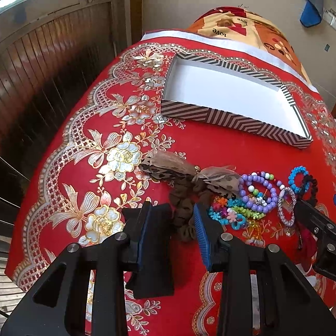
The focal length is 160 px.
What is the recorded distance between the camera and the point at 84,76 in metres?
0.42

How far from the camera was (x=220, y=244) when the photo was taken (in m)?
0.07

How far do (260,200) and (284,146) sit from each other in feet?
0.50

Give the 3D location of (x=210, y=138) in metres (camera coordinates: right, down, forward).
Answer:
(0.069, -0.048, 0.253)

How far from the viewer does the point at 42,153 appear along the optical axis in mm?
335

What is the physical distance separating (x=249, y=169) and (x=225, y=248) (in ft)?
0.63

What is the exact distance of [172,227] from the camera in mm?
172

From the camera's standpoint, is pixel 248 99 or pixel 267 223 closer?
pixel 267 223

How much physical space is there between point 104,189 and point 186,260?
140 mm

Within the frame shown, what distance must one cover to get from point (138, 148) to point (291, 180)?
10.43 inches

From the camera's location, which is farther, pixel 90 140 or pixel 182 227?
pixel 90 140

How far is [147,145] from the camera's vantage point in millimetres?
239

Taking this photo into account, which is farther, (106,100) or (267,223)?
(106,100)

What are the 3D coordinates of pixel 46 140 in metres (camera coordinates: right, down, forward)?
(-0.333, -0.074, 0.340)

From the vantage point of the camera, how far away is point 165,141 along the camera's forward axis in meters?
0.24

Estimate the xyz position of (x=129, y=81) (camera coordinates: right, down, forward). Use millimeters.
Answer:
(-89, -197, 321)

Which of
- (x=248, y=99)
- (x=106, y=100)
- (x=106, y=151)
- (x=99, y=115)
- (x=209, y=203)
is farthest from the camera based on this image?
(x=248, y=99)

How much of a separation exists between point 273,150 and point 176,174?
0.659 feet

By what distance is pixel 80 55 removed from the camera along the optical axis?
360 mm

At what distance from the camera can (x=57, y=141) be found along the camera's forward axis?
0.24 m

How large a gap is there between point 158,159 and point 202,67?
13.09 inches

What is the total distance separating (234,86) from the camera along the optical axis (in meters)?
0.34

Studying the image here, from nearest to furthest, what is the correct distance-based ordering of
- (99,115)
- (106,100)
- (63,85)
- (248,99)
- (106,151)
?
(106,151) < (99,115) < (106,100) < (248,99) < (63,85)
